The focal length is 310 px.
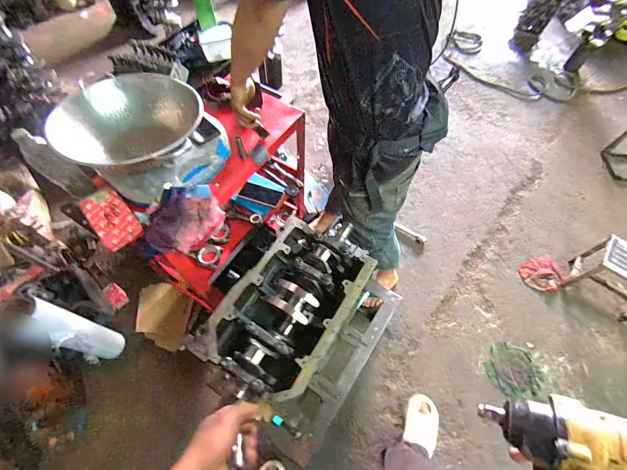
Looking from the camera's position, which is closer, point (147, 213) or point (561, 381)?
point (147, 213)

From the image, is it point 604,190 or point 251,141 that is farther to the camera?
point 604,190

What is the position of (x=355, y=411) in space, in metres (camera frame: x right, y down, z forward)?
(0.170, 0.710, 1.229)

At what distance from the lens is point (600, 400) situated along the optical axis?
1286mm

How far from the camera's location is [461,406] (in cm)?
126.2

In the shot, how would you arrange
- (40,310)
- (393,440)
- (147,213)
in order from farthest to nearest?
(393,440)
(40,310)
(147,213)

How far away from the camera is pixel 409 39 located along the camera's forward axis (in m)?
0.566

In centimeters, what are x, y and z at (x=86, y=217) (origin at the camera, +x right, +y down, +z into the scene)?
(-55.4, -4.4, 74.6)

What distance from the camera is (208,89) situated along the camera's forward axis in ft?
3.419

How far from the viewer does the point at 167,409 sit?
4.643ft

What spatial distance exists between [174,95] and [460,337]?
146.3 centimetres

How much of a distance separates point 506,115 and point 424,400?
1.956 metres

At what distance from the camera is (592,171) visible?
1879mm

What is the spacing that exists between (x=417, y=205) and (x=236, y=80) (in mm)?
1249

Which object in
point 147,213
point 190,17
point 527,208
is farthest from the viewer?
point 527,208

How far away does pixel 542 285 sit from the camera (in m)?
1.503

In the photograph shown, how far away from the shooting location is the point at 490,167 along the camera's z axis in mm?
1885

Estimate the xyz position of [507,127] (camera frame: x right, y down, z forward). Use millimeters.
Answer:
(1305, -724, 2058)

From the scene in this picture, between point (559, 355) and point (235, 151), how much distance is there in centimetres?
161.8

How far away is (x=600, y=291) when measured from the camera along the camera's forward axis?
1494mm

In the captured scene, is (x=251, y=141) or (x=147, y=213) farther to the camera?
(x=251, y=141)

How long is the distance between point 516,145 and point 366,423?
1896mm

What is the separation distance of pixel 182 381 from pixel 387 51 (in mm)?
1579
